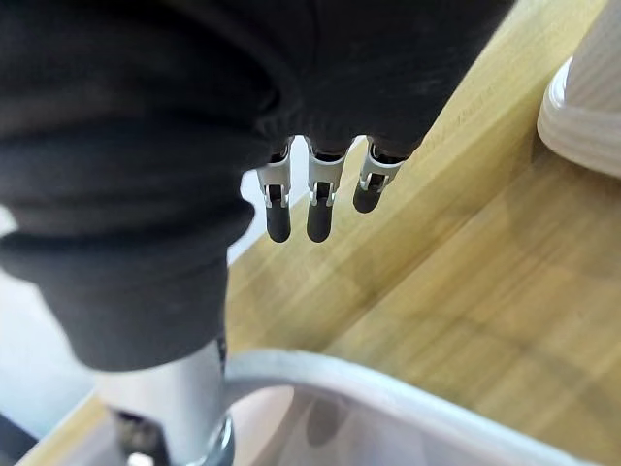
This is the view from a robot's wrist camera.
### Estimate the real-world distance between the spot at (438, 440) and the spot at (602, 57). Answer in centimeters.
About 11.8 cm

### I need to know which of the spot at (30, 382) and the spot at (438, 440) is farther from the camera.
The spot at (30, 382)

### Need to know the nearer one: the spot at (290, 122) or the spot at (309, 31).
The spot at (309, 31)

